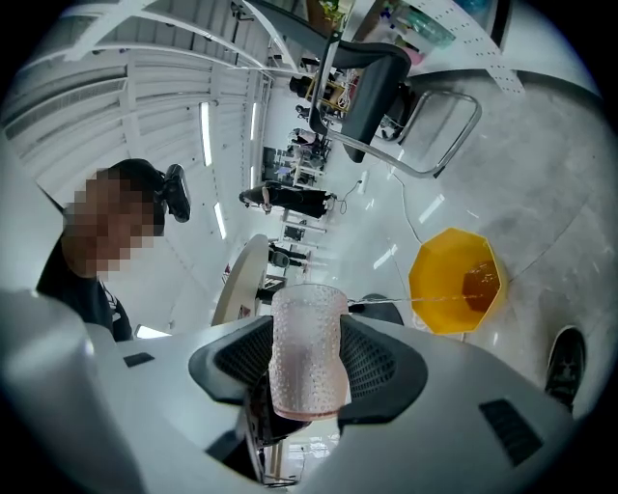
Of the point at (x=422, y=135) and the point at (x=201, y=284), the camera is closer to the point at (x=422, y=135).
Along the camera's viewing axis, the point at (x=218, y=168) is 3.50 meters out.
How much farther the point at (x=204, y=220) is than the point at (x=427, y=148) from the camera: 2.97 meters.
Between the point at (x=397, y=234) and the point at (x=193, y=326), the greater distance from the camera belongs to the point at (x=193, y=326).
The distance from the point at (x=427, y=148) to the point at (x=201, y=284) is 5.25 meters.
